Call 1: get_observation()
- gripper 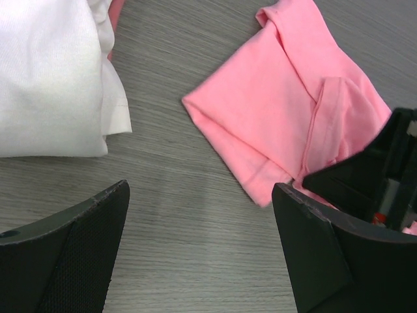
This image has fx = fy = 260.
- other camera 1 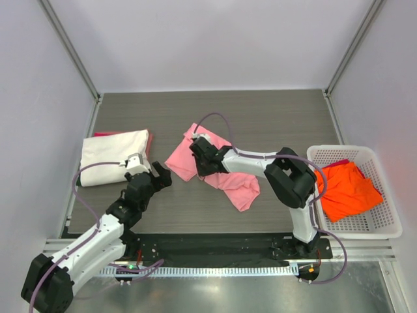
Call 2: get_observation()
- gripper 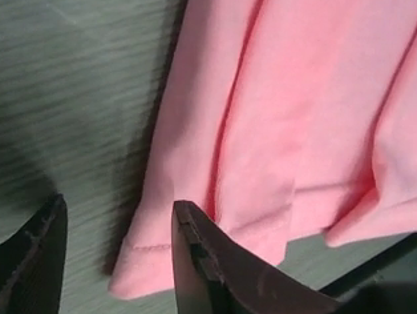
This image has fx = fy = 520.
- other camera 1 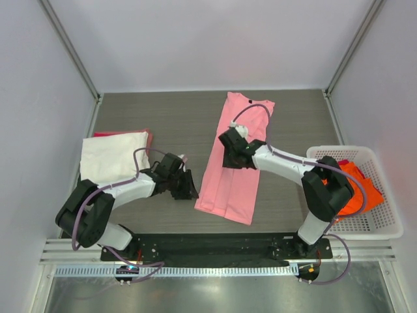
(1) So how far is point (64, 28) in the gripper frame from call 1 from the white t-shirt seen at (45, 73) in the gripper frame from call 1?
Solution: ~1.0 inches
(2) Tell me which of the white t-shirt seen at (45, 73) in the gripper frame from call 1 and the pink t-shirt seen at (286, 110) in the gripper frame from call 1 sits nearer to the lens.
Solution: The white t-shirt is closest.
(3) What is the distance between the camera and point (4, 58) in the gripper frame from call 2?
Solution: Somewhere near 4.4 inches.
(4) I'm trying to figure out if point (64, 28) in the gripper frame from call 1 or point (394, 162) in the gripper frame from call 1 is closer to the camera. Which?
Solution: Going with point (64, 28) in the gripper frame from call 1.
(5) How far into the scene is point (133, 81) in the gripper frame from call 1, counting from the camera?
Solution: 9.1 inches from the camera.
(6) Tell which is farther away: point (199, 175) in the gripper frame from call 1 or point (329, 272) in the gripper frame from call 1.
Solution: Point (199, 175) in the gripper frame from call 1 is farther.
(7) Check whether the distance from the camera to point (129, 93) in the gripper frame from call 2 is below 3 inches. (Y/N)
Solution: N
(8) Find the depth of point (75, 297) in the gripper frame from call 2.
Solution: Point (75, 297) in the gripper frame from call 2 sits about 6.9 inches away.
